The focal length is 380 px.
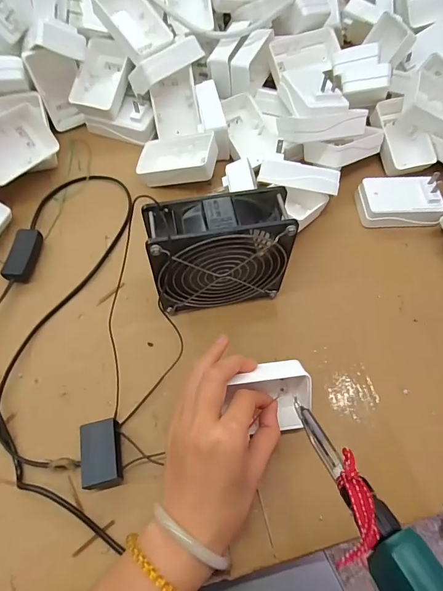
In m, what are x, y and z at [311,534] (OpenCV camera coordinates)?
(0.071, 0.188, 0.296)

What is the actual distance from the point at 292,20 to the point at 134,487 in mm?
583

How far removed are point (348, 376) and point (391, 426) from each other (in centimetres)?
5.6

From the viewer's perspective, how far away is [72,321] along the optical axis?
1.223 feet

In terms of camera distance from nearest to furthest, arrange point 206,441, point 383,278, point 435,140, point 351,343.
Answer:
point 206,441 → point 351,343 → point 383,278 → point 435,140

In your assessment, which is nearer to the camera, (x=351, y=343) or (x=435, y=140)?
(x=351, y=343)

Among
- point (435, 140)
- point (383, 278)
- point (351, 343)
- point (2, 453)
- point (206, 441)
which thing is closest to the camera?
point (206, 441)

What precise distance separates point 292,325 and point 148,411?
0.526ft

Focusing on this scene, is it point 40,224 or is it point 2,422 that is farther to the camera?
point 40,224

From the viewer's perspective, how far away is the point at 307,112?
41.5 centimetres

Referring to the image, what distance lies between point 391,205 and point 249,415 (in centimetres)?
28.6

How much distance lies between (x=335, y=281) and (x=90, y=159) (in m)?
0.34

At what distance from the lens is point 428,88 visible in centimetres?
46.3

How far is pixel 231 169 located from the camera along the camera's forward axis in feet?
1.34

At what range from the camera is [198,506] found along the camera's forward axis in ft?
0.83

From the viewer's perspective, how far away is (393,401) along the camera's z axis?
34.7 centimetres

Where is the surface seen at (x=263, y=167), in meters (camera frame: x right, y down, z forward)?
(0.047, -0.142, 0.416)

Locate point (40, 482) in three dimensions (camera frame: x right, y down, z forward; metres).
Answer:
(-0.147, 0.152, 0.305)

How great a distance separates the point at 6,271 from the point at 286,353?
0.29 meters

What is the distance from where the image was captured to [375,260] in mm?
416

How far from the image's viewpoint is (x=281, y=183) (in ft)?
1.37

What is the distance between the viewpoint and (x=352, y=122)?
1.357 feet

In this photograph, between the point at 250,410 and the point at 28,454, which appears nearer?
the point at 250,410
